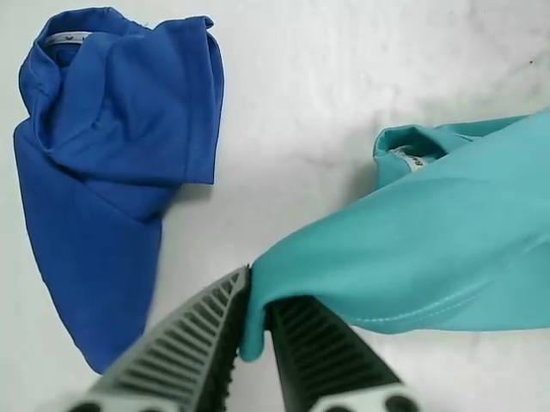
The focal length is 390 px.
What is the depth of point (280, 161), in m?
0.25
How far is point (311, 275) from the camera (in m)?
0.12
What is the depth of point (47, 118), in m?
0.25
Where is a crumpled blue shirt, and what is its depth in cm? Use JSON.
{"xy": [104, 154], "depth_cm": 23.9}
